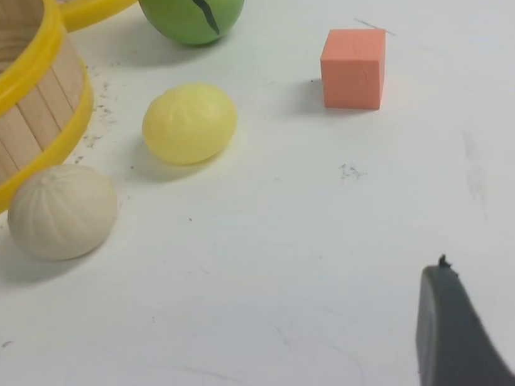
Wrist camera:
- Find the true width of the orange cube near (352, 57).
- 3.5 centimetres.
- how far away is the orange cube near (352, 57) from the yellow bun near (190, 115)
- 9.5 centimetres.
- What's the minimum gripper opening that fits around the yellow bun near (190, 115)?
- 5.2 centimetres.
